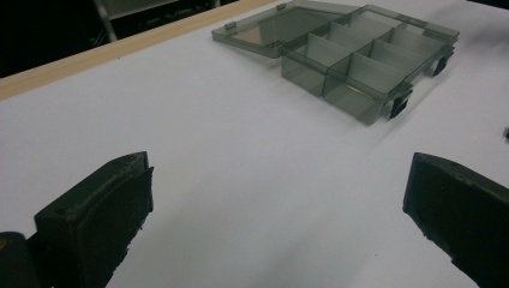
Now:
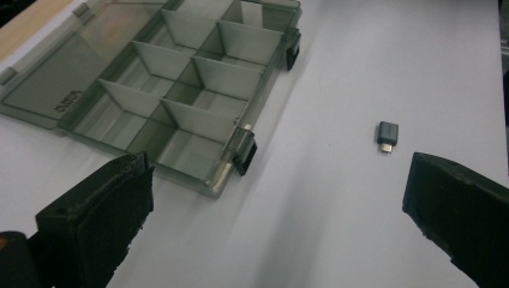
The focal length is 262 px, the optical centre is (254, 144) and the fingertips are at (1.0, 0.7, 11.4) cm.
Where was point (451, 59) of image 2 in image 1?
out of view
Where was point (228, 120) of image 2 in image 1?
[399, 75]
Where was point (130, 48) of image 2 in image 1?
[328, 25]
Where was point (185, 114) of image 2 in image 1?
[362, 68]
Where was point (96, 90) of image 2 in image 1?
[303, 40]
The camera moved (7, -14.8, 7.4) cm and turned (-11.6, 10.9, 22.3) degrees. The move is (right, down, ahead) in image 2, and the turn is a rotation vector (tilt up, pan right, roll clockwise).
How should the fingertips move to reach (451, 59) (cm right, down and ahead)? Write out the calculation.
In image 1: out of view, so can't triangulate
Estimated depth ≈ 25.5 cm
Right of the camera ≈ 19.5 cm
Down from the camera ≈ -8.4 cm
Offset = (right, down, depth) − fingertips = (19.5, -8.4, 25.5) − (1.0, 0.7, 11.4) = (18.5, -9.1, 14.1) cm
Between the fingers? no
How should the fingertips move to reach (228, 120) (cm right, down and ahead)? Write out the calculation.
In image 1: (399, 75)
Lens distortion: small
Corrected for the turn = (399, 75) rotated by (11.6, -10.9, -22.3) degrees = (304, -20)
Parallax in y = -20 − 120 = -140 px
Pixels from centre = -20 − 144 = -164 px
Depth = (focal length × move down − pixels from centre × move ahead) / parallax = (262 × (-14.8) − (-164) × 7.4) / (-140) = (-3877.6 − (-1213.6)) / (-140) = -2664 / (-140) = 19.0 cm
Right of the camera = (x − centre x) × depth / focal length = (228 − 254) × 19.0 / 262 = -1.9 cm
Down from the camera = (y − centre y) × depth / focal length = (120 − 144) × 19.0 / 262 = -1.7 cm
Offset = (right, down, depth) − fingertips = (-1.9, -1.7, 19.0) − (1.0, 0.7, 11.4) = (-2.9, -2.4, 7.6) cm
Between the fingers? no
